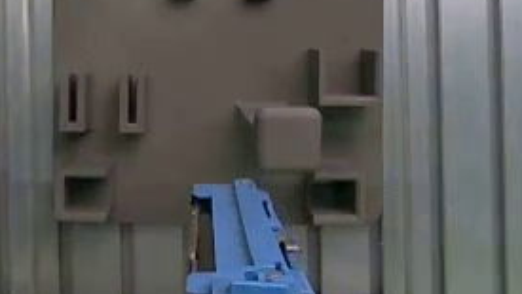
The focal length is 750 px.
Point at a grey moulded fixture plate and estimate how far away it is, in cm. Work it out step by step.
Position in the image: (221, 4)
Edges: (55, 51), (380, 51)
Size in the image = 380 - 55 = 325 px
Real size ~ 19.9 cm
Distance = focal length * real size / size in the image = 750 * 19.9 / 325 = 45.9 cm
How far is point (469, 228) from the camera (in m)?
0.481
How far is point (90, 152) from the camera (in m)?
0.468
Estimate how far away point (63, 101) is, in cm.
45.2
